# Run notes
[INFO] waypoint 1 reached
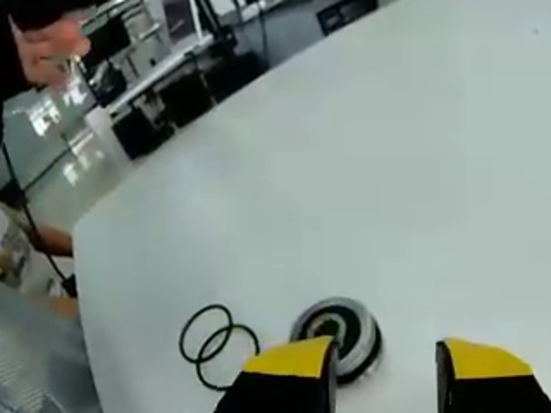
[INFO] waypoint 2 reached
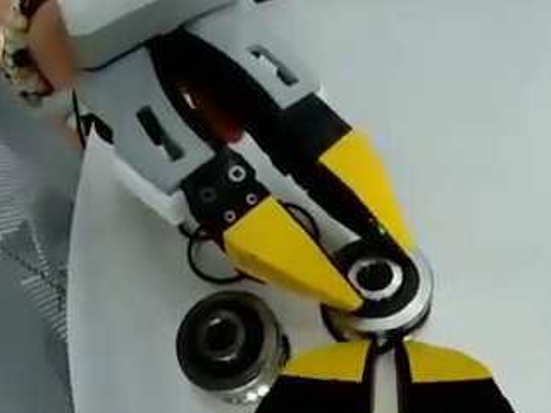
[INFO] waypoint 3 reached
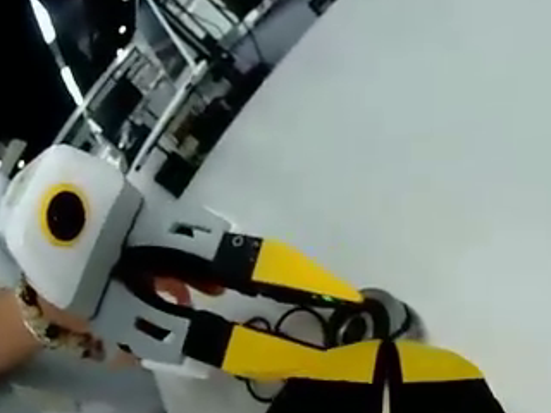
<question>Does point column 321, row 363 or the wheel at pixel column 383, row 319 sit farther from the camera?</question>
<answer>wheel at pixel column 383, row 319</answer>
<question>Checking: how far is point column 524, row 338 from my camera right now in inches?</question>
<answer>3.9</answer>
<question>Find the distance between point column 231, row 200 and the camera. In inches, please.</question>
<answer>16.2</answer>
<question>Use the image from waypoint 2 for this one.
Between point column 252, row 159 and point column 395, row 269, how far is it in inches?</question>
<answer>5.0</answer>
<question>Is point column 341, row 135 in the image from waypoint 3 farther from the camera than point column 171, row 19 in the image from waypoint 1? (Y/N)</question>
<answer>N</answer>
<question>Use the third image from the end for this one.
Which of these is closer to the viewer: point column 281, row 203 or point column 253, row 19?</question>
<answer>point column 281, row 203</answer>
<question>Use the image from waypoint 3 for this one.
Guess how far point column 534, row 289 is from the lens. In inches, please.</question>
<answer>4.1</answer>
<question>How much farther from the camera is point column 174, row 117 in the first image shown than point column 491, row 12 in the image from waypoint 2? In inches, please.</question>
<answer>134.6</answer>
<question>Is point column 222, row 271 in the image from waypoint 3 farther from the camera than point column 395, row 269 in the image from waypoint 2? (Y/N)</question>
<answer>Y</answer>
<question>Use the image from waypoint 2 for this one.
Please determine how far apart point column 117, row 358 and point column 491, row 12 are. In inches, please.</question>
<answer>19.2</answer>
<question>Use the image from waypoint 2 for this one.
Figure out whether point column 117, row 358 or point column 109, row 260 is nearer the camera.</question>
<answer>point column 117, row 358</answer>
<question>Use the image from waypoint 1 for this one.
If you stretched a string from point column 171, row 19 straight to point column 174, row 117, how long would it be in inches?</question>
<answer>121.3</answer>
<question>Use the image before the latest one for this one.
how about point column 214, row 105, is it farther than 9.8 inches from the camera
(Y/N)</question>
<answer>N</answer>
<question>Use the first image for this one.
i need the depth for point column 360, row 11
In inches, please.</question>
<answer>77.8</answer>
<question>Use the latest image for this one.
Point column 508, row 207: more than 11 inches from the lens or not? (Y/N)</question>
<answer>N</answer>
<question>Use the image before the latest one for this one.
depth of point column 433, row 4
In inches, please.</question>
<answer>15.2</answer>
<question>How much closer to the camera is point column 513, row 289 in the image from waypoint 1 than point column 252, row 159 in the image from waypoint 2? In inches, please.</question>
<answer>3.3</answer>
